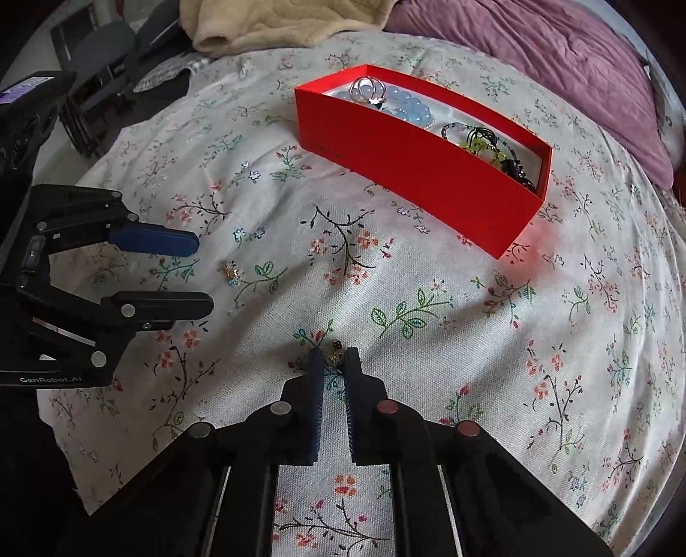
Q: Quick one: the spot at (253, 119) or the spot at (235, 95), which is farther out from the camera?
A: Comparing how far the spot at (235, 95) and the spot at (253, 119) are from the camera, the farther is the spot at (235, 95).
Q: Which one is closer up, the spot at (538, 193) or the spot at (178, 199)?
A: In this photo, of the spot at (538, 193) and the spot at (178, 199), the one closer to the camera is the spot at (538, 193).
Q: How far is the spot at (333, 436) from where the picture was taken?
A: The spot at (333, 436) lies at roughly 107 mm from the camera.
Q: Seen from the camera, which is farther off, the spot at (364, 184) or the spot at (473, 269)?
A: Of the spot at (364, 184) and the spot at (473, 269), the more remote from the camera is the spot at (364, 184).
